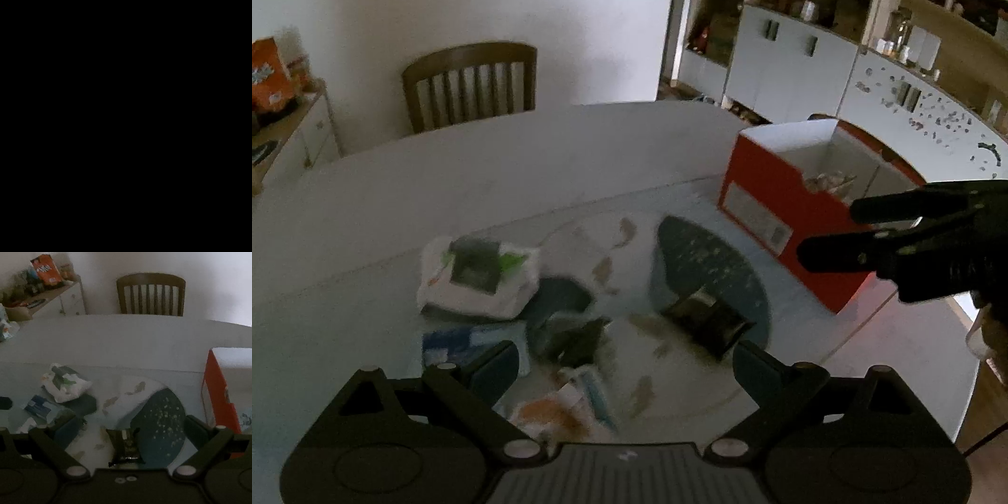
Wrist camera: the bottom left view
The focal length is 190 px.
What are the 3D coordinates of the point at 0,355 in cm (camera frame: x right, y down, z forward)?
(-47.0, -8.1, 58.0)

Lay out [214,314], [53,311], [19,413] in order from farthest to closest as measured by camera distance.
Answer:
[214,314], [53,311], [19,413]

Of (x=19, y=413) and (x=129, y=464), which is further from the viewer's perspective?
(x=19, y=413)

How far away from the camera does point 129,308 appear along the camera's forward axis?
126.4 cm

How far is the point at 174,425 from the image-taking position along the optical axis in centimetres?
32.0

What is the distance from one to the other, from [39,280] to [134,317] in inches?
34.34

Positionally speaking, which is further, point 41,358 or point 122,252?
point 122,252

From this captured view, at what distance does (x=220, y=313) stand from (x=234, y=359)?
1.072m

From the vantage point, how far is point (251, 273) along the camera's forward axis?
88.8 centimetres

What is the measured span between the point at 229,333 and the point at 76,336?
50.1cm

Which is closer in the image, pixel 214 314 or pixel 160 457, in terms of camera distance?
pixel 160 457

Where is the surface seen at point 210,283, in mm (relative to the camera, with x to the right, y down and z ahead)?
(557, -627, 1037)

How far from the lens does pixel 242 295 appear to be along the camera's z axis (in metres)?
1.019

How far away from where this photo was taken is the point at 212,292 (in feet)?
3.516

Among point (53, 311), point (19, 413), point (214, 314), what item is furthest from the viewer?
point (214, 314)

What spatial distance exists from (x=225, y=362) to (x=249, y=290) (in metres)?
1.110

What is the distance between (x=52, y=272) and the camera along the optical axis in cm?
99.1

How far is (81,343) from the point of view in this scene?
55.6 cm

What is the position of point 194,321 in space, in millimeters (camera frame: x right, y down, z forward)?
(236, -197, 596)

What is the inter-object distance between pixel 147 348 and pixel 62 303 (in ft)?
2.631

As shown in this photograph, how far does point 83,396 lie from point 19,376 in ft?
0.746

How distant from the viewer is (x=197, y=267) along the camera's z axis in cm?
98.7

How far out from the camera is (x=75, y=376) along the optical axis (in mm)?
382
